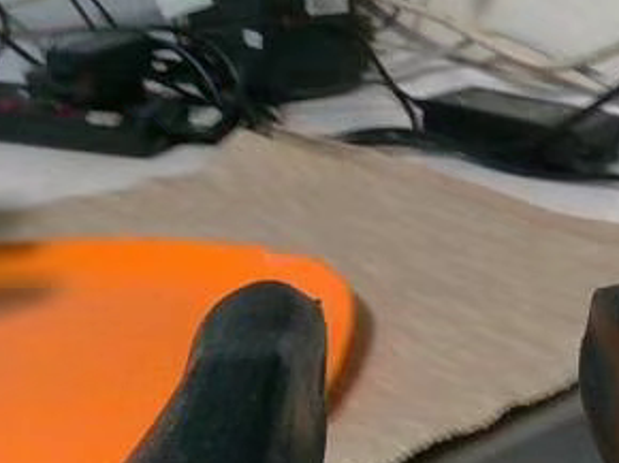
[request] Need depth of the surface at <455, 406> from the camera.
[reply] 285 mm
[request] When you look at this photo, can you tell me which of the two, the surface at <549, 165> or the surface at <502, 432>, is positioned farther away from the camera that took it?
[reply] The surface at <549, 165>
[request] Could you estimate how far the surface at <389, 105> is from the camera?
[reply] 685 mm
